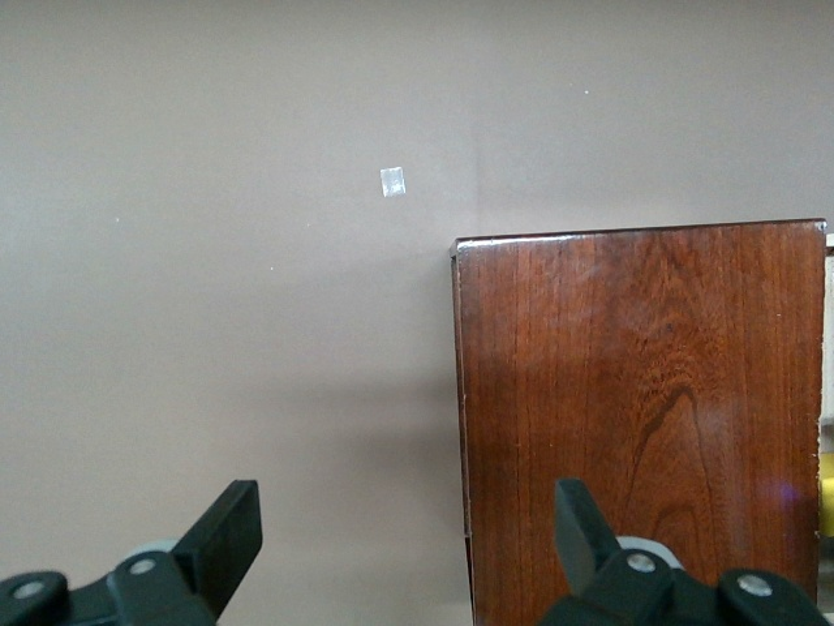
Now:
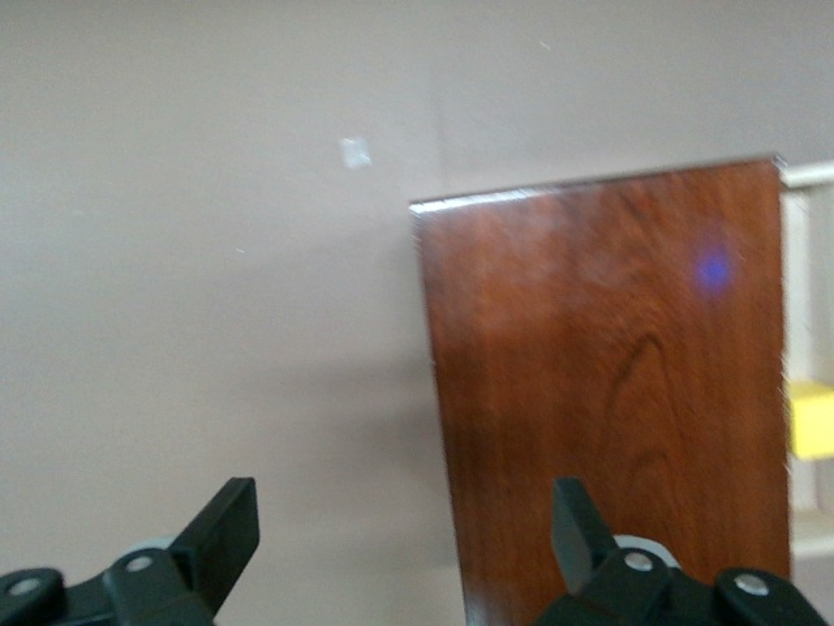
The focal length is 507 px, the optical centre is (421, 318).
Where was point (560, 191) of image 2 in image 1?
[604, 237]
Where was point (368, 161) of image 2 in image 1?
[404, 190]
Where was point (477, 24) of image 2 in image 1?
[523, 67]
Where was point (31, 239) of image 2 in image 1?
[72, 242]
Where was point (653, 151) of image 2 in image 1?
[688, 202]
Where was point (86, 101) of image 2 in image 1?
[139, 114]
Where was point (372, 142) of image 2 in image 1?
[411, 173]
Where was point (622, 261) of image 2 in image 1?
[660, 311]
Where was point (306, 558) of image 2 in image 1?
[310, 582]
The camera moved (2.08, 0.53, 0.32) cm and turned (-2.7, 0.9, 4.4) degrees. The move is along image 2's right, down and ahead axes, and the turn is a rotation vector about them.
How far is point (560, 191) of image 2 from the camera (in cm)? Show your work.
Match in image 1: (604, 237)
Lens distortion: small
Corrected for the turn = (604, 237) rotated by (2.7, -0.9, -4.4) degrees = (589, 199)
Shift in x = 589 - 560 = 29 px
Pixels from centre = 589 - 421 = 168 px
Depth = (focal length * move right - pixels from centre * move ahead) / shift = (507 * 2.08 - 168 * 0.32) / 29 = (1054.56 - 53.76) / 29 = 1000.8 / 29 = 34.5 cm
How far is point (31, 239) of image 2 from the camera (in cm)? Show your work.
Match in image 1: (72, 242)
Lens distortion: small
Corrected for the turn = (72, 242) rotated by (2.7, -0.9, -4.4) degrees = (52, 244)
Shift in x = 52 - 31 = 21 px
Pixels from centre = 52 - 421 = -369 px
Depth = (focal length * move right - pixels from centre * move ahead) / shift = (507 * 2.08 - (-369) * 0.32) / 21 = (1054.56 - (-118.08)) / 21 = 1172.64 / 21 = 55.8 cm
